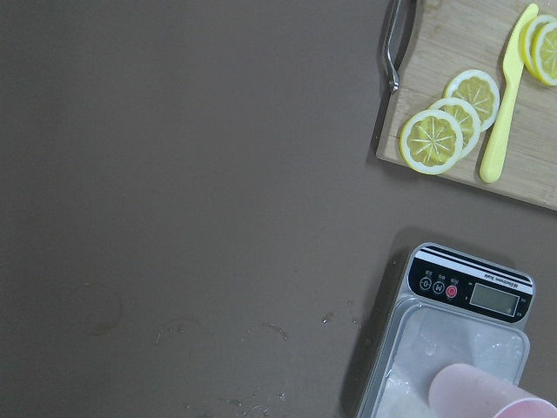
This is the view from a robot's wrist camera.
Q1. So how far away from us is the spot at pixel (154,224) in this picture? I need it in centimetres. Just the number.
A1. 34.3

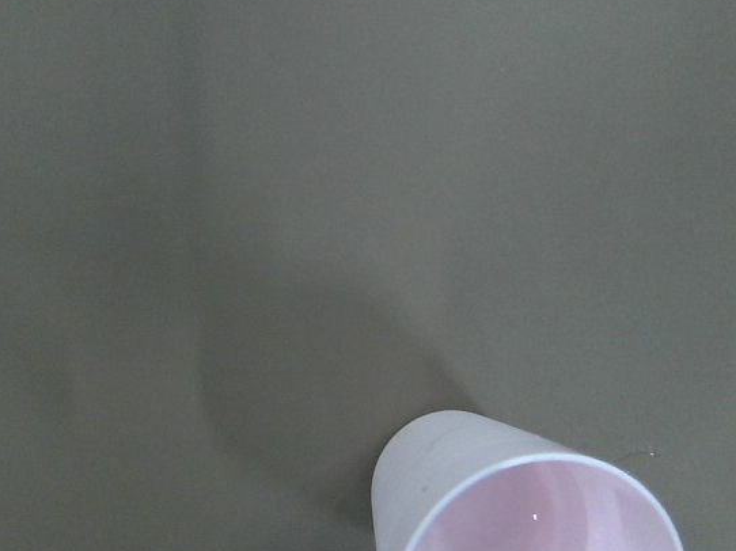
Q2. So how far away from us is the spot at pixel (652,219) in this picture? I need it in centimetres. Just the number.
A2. 24.5

